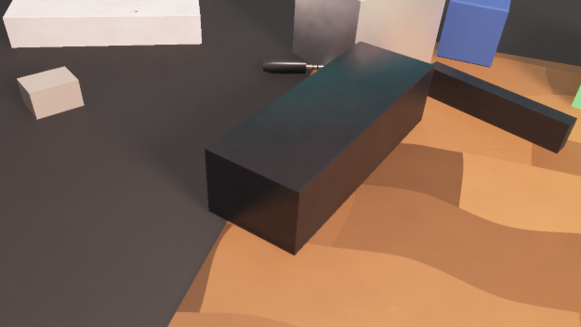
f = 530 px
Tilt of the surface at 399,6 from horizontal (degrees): 90
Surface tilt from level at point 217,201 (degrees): 90
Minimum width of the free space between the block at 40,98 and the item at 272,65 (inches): 5
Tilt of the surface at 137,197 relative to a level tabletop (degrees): 0
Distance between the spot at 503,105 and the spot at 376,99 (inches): 4
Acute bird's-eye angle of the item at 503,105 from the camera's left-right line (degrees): 43
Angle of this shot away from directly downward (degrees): 53
